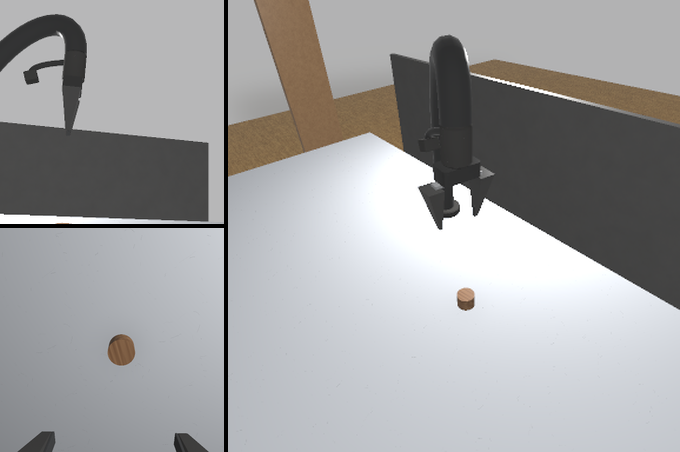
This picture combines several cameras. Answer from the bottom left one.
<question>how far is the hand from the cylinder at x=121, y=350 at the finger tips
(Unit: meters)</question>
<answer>0.196 m</answer>
